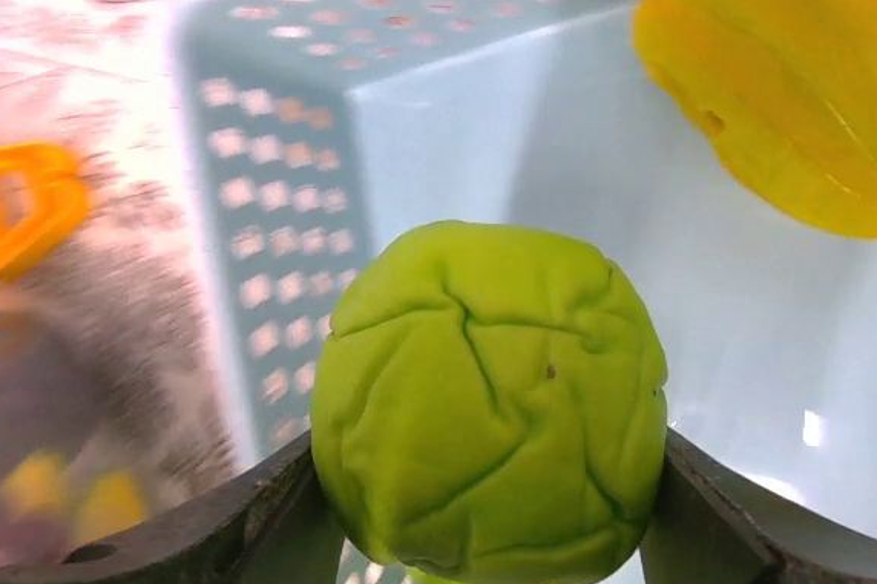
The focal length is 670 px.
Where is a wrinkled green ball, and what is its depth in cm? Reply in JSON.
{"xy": [489, 388], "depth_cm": 10.2}
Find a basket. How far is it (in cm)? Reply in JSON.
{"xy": [698, 281], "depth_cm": 22.1}
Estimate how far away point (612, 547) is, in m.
0.105
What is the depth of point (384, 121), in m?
0.254
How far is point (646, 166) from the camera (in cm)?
22.2
